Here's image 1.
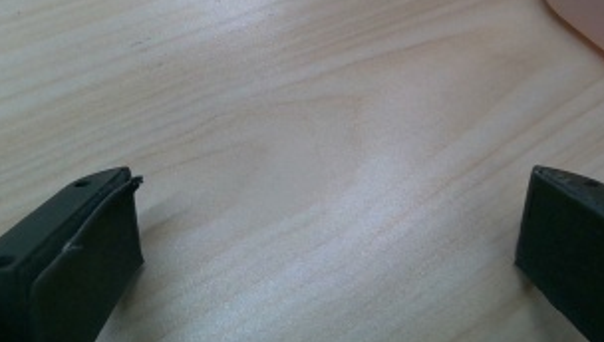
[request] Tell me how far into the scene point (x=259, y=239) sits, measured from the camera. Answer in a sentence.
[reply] The depth of point (x=259, y=239) is 0.102 metres.
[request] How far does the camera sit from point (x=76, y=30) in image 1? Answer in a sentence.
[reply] Point (x=76, y=30) in image 1 appears at a camera distance of 0.128 metres.
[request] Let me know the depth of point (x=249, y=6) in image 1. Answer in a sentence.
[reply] Point (x=249, y=6) in image 1 lies at roughly 0.135 metres from the camera.
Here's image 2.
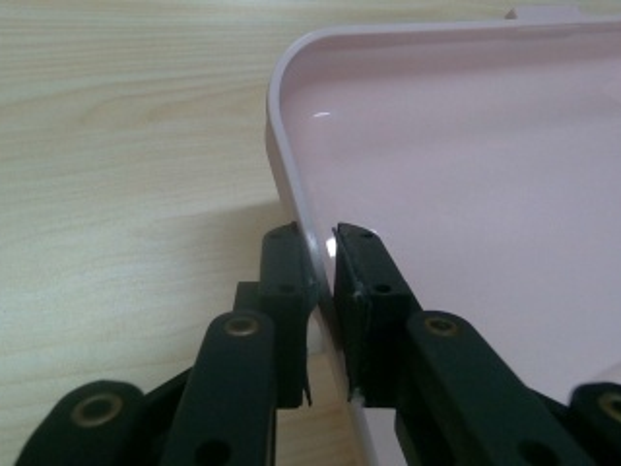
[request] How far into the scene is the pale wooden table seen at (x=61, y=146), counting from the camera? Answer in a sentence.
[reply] As far as I can tell, the pale wooden table seen at (x=61, y=146) is 0.198 metres from the camera.
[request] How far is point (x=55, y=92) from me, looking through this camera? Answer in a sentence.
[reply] The z-distance from the camera to point (x=55, y=92) is 0.202 metres.
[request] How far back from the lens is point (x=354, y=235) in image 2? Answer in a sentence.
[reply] Point (x=354, y=235) in image 2 is at a depth of 0.100 metres.
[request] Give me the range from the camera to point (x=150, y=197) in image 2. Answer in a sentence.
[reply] The scene depth at point (x=150, y=197) in image 2 is 0.207 metres.
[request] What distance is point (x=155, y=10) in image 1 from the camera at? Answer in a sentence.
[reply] Point (x=155, y=10) in image 1 is at a depth of 0.133 metres.
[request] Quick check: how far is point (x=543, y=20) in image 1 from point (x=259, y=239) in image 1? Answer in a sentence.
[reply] The distance from point (x=543, y=20) in image 1 to point (x=259, y=239) in image 1 is 0.112 metres.
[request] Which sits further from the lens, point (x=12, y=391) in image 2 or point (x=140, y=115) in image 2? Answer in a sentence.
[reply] In terms of distance to the camera, between point (x=140, y=115) in image 2 and point (x=12, y=391) in image 2 the larger belongs to point (x=140, y=115) in image 2.
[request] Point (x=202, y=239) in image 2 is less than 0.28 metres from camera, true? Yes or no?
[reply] Yes
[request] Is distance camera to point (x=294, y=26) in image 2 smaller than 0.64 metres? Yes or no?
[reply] Yes
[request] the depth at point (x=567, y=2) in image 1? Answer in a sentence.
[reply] The depth of point (x=567, y=2) in image 1 is 0.128 metres.
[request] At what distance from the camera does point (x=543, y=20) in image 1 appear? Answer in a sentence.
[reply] Seen from the camera, point (x=543, y=20) in image 1 lies at a depth of 0.136 metres.
